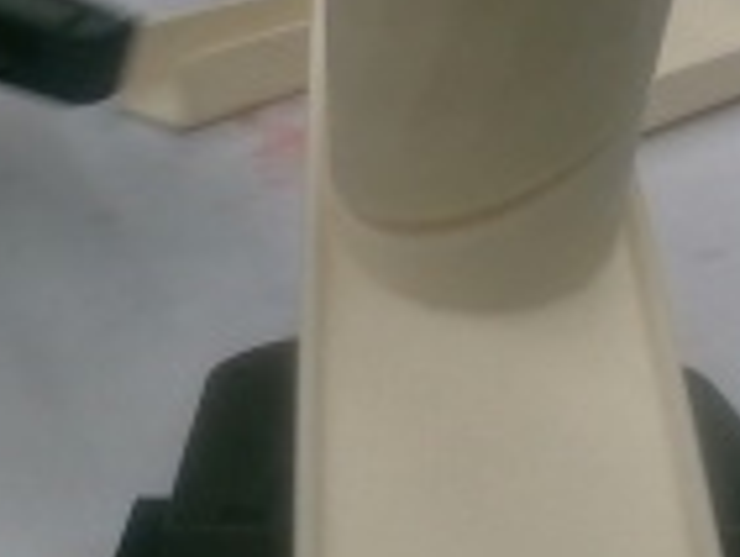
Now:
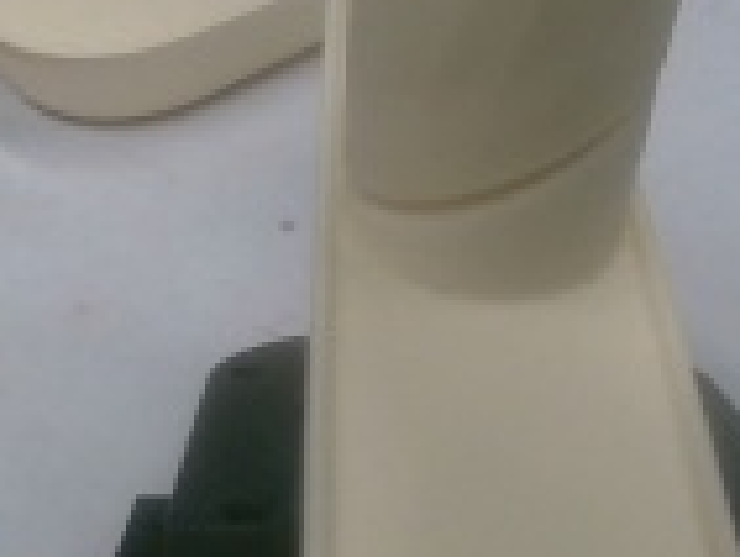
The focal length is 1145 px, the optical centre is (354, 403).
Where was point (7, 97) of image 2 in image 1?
hidden
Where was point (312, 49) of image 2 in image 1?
[732, 105]
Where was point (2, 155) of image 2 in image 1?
hidden
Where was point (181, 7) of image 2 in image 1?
hidden
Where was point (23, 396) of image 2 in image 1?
hidden
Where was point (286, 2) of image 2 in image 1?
[722, 65]
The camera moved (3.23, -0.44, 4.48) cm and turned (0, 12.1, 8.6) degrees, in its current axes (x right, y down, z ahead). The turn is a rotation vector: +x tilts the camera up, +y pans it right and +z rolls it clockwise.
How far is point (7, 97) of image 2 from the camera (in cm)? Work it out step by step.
Same point in image 1: hidden, so can't triangulate
Depth ≈ 26.8 cm
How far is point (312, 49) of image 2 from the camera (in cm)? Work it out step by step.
Same point in image 1: (732, 105)
Lens distortion: small
Without the rotation = (732, 105) rotated by (0, -12.1, -8.6) degrees = (433, 84)
Parallax in x = 433 - 312 = 121 px
Pixels from centre = 433 - 354 = 79 px
Depth = (focal length * move right - pixels from centre * move ahead) / parallax = (1145 * 3.23 - 79 * 4.48) / 121 = (3698.35 - 353.92) / 121 = 3344.43 / 121 = 27.6 cm
